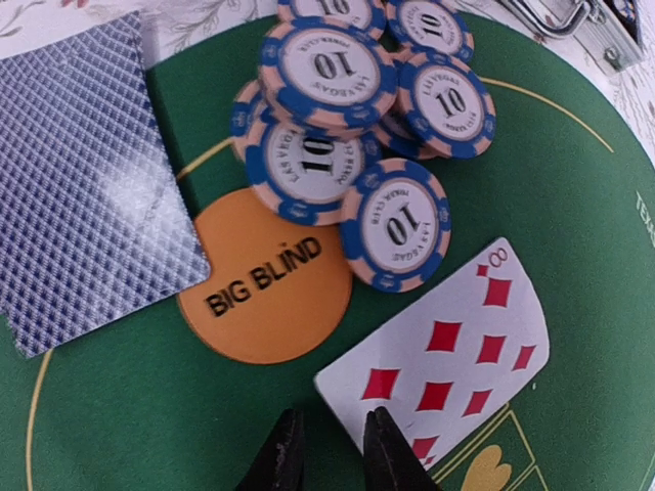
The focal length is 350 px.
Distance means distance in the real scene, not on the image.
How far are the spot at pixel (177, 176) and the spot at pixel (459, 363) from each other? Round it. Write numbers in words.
eleven centimetres
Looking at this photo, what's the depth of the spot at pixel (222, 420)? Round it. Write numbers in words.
nine centimetres
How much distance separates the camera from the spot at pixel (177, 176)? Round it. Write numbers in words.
nine centimetres
